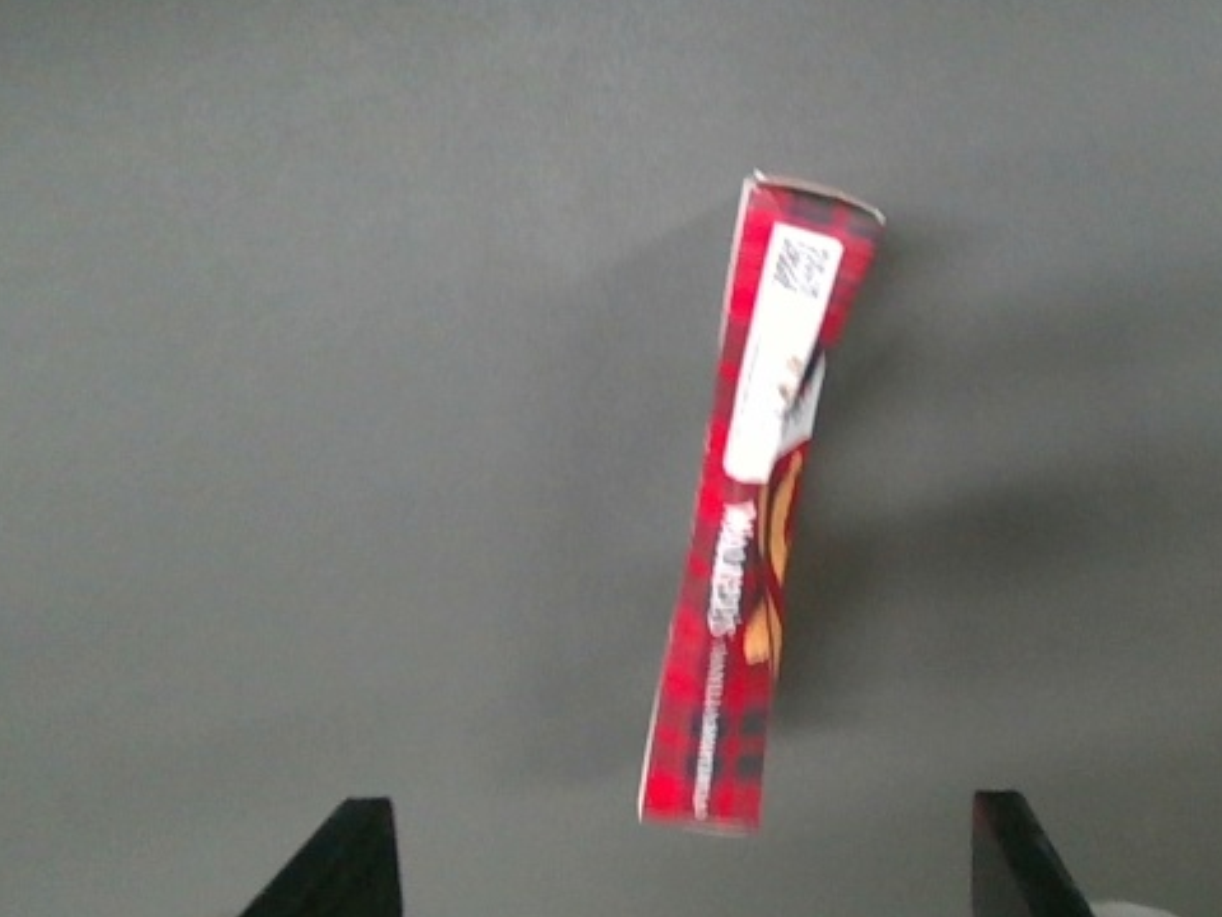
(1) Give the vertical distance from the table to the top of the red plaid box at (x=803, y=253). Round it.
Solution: Roughly 10 centimeters
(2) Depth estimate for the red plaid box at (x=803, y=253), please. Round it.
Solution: Roughly 29 centimeters
